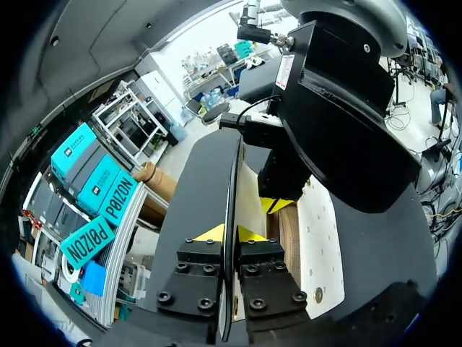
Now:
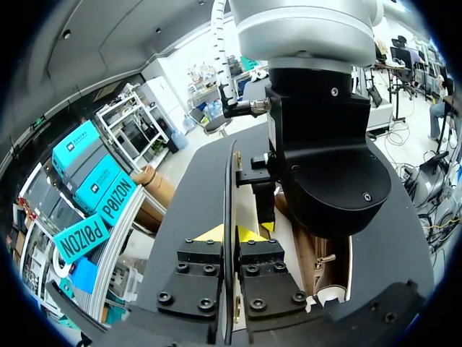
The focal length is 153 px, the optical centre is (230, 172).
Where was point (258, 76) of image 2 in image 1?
[253, 64]
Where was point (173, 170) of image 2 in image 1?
[174, 164]
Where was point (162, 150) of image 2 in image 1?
[161, 143]
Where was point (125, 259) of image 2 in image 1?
[133, 257]
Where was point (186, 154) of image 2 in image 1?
[186, 145]
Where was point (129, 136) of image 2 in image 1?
[128, 133]
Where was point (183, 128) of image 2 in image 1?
[181, 120]
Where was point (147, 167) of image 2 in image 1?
[147, 163]
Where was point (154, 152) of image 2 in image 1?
[153, 147]
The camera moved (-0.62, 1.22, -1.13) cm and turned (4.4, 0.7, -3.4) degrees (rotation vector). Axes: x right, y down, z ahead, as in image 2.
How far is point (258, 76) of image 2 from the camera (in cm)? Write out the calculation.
Match in image 1: (253, 64)
Lens distortion: too large to triangulate
Depth ≈ 164.9 cm
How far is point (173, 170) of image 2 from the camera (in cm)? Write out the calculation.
Match in image 1: (174, 164)
Lens distortion: small
With the camera's turn undone = (174, 164) rotated by (-4.4, -0.7, 3.4) degrees = (172, 172)
Parallax in y = 172 - 170 = 2 px, too small to triangulate
Depth ≈ 278.9 cm
